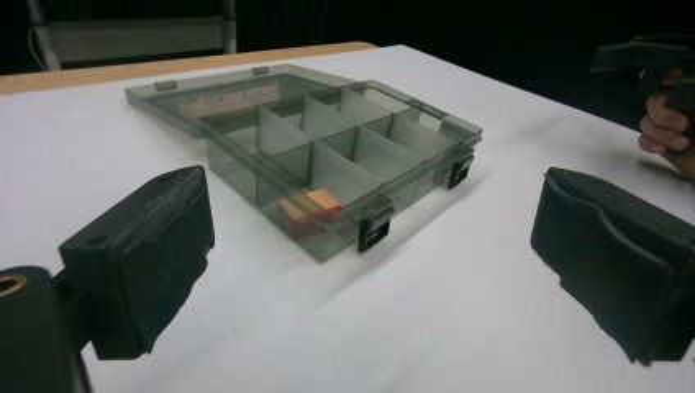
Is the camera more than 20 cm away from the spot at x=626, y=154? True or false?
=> True
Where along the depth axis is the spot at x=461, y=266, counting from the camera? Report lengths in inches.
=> It's 9.2 in away.
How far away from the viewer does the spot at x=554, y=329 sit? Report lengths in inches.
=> About 8.0 in.
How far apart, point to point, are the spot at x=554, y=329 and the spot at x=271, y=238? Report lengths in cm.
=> About 17.7 cm apart.
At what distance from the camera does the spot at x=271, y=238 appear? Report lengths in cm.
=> 22.5 cm or so.
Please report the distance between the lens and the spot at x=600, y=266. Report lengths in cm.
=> 7.3 cm or so.
